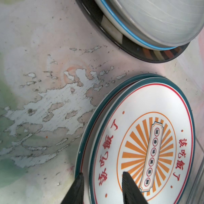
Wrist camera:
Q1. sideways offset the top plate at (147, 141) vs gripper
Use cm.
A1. 6.2 to the right

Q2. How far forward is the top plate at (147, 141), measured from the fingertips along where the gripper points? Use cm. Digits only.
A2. 6.0

